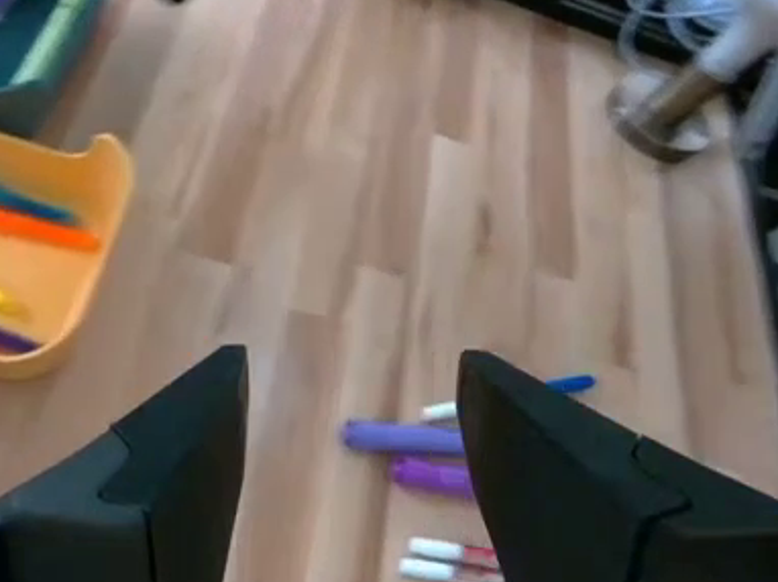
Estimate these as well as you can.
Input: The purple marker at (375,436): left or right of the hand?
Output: right
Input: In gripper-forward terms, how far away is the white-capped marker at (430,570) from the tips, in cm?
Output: ~20.5 centimeters
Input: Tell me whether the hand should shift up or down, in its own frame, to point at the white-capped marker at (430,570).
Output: down
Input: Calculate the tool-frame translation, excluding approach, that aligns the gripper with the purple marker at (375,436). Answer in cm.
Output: right 3.2 centimeters; down 18.0 centimeters
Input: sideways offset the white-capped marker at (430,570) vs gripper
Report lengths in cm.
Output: right 6.2 centimeters
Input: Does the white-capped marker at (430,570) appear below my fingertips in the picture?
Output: yes
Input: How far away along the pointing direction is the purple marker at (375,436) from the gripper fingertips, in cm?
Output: ~24.9 centimeters
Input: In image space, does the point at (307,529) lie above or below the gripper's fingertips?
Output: below
